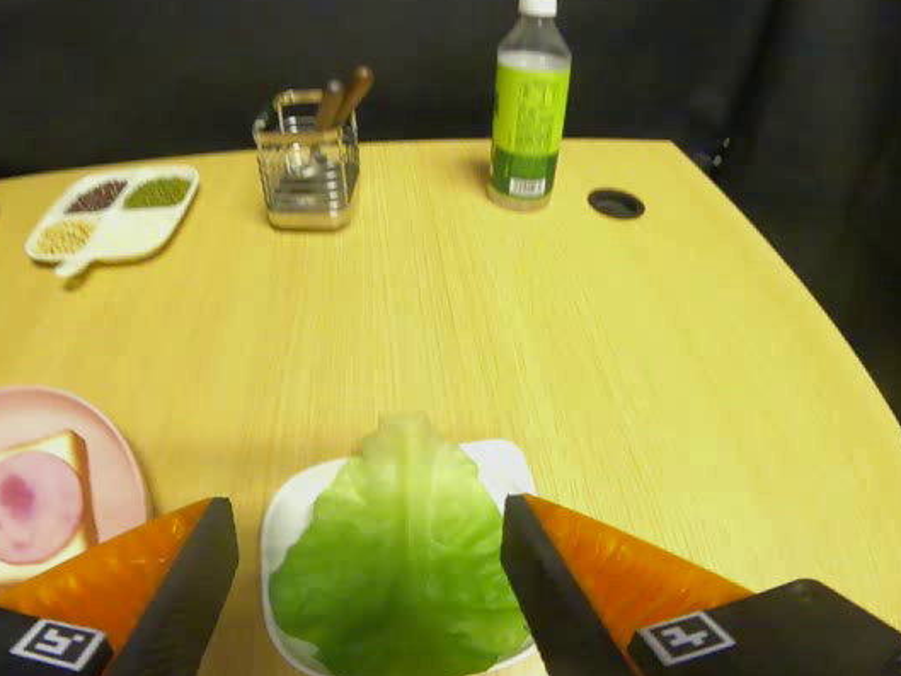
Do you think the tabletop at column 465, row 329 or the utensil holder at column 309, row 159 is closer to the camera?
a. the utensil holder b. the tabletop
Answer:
b
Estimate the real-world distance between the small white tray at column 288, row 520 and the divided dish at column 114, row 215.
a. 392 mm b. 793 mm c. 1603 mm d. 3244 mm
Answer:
a
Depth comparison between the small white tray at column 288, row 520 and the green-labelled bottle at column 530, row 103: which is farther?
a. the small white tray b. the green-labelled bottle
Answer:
b
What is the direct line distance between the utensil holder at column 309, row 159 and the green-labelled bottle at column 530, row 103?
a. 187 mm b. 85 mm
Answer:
a
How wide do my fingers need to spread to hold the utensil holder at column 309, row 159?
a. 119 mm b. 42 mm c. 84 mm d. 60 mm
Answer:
c
